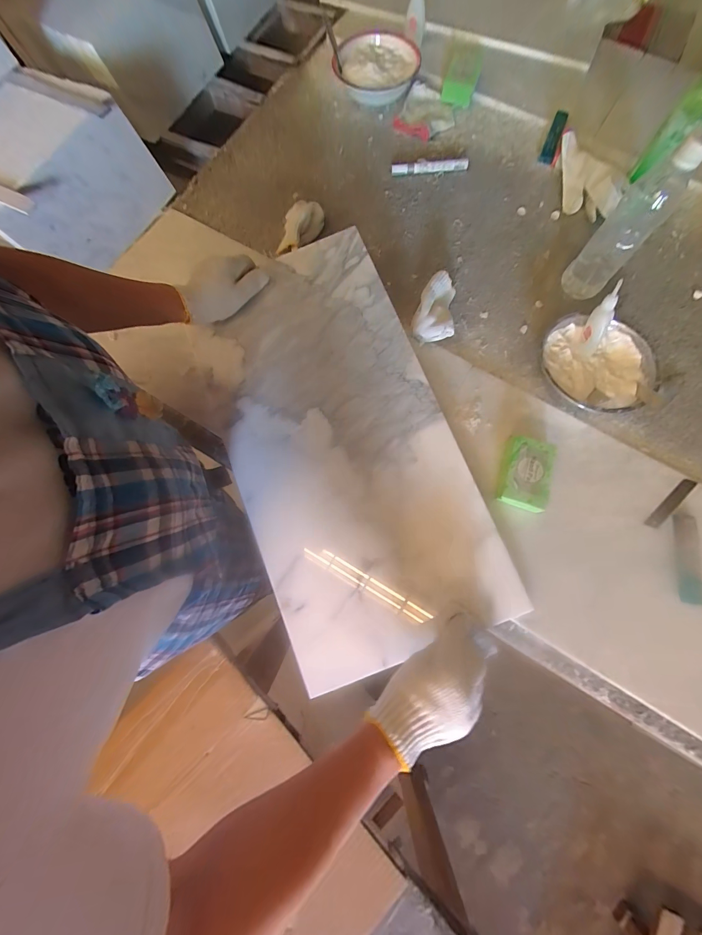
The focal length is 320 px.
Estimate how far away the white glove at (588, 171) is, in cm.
56.6
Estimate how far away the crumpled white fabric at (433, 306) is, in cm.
50.8
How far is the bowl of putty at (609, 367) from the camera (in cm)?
47.8
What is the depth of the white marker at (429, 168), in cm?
60.2
